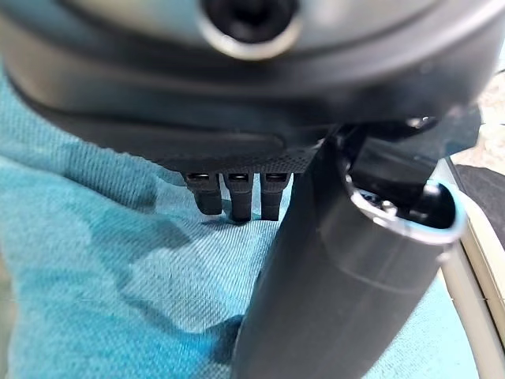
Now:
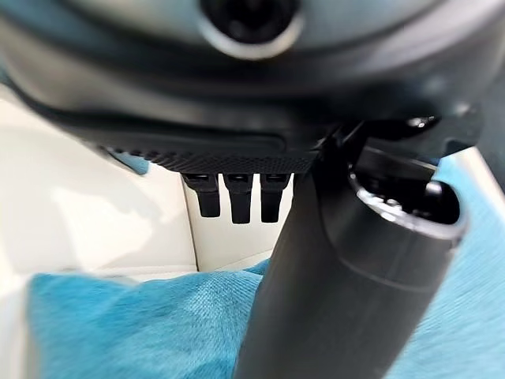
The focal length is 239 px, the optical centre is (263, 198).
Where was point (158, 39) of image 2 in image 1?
on the gripper
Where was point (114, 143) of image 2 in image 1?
on the gripper
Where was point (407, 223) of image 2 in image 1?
moved
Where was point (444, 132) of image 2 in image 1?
on the gripper
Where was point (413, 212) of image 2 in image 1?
on the gripper
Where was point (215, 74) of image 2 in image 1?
on the gripper
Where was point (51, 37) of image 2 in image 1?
on the gripper
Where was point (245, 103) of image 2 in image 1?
on the gripper
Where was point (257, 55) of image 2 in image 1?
moved
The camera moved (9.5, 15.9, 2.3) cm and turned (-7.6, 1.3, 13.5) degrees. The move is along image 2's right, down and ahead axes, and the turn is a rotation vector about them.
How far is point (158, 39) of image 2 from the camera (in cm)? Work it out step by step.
In image 1: it moves with the camera, so can't triangulate
Estimated depth: about 4.5 cm
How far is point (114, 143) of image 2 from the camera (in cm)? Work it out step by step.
In image 1: it moves with the camera, so can't triangulate
Estimated depth: about 6.4 cm
